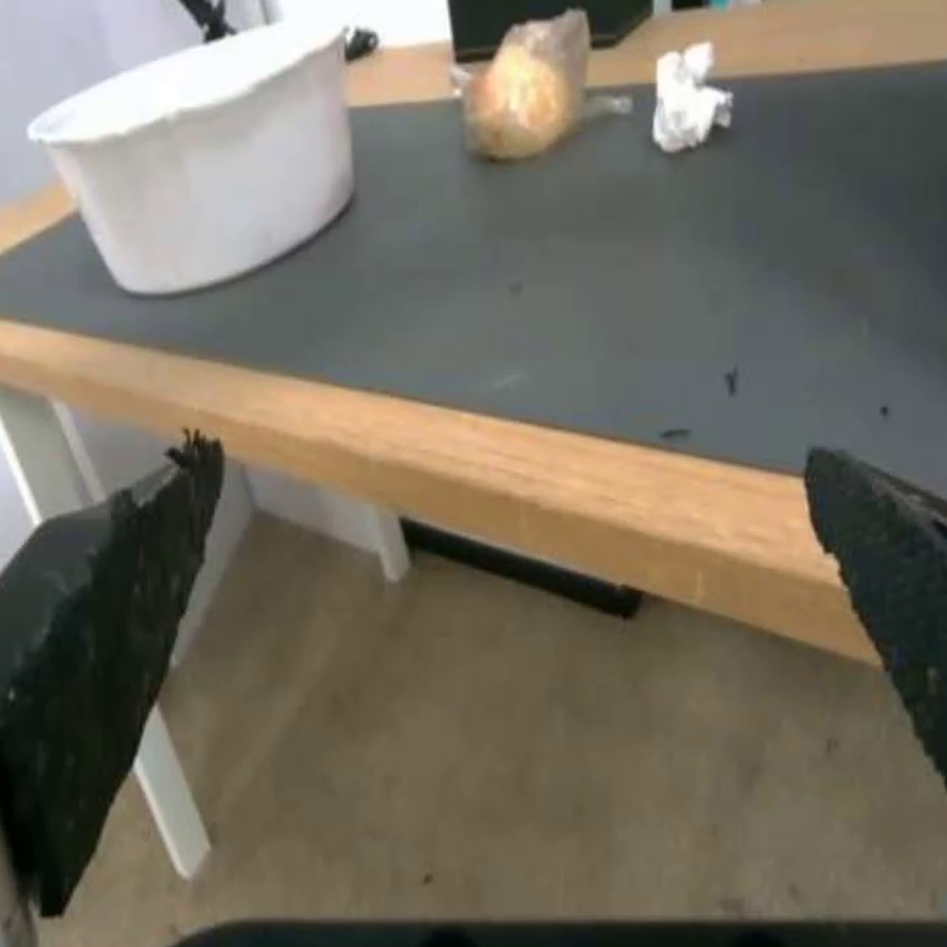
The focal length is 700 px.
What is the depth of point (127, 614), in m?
0.10
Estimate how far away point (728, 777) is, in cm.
105.6
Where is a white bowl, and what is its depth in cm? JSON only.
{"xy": [198, 147], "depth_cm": 42.1}
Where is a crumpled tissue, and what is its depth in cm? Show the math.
Position in the image: (688, 98)
Endpoints: (655, 98), (732, 98)
Size in pixels = 732 - 655 = 77 px
Real size ≈ 5.5 cm
Depth = focal length × real size / size in pixels = 700 × 5.5 / 77 = 50.0 cm
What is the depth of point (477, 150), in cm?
54.4
